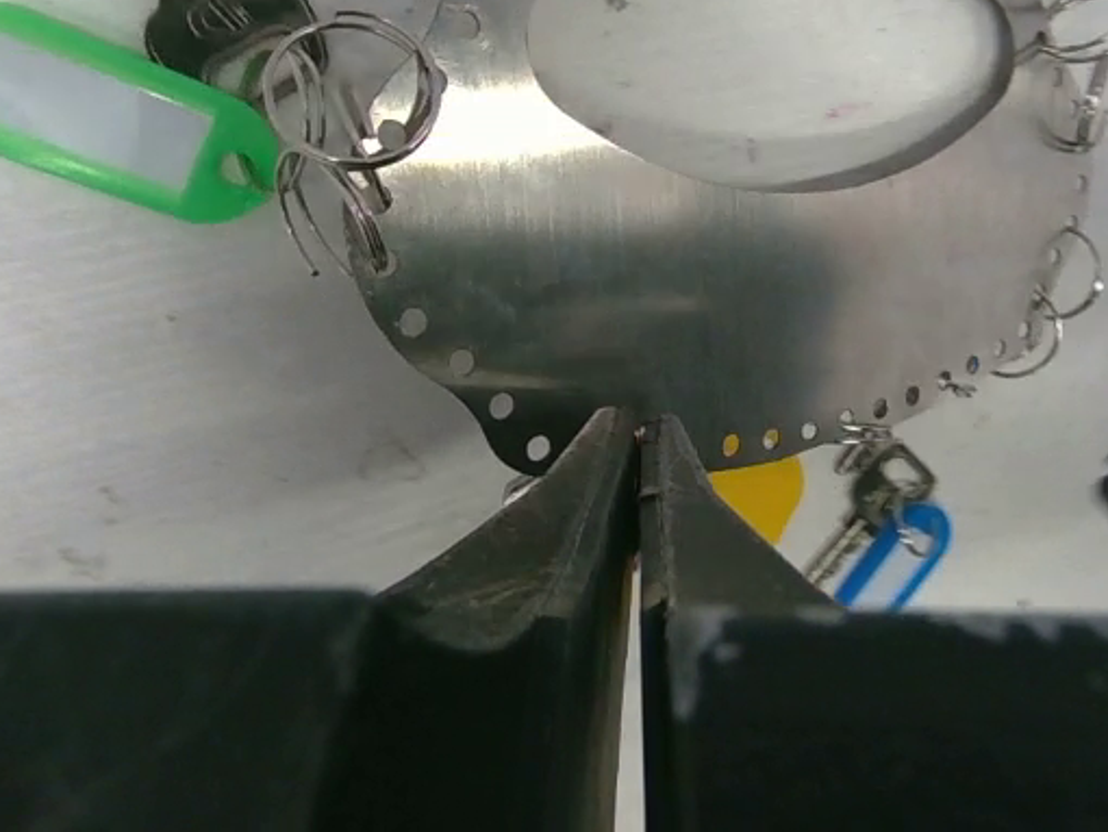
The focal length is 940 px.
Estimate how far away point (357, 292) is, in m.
0.165
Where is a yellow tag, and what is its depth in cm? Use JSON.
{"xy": [763, 489], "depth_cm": 21.0}
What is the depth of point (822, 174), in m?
0.199
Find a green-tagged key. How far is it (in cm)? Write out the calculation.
Position in the image: (35, 92)
Opposite edges: (68, 178), (117, 46)
Apparent span = √((117 - 68)² + (178 - 46)²) = 141 px
Real span ≈ 2.1 cm
Depth = focal length × real span / apparent span = 940 × 2.1 / 141 = 14.0 cm
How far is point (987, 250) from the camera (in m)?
0.217
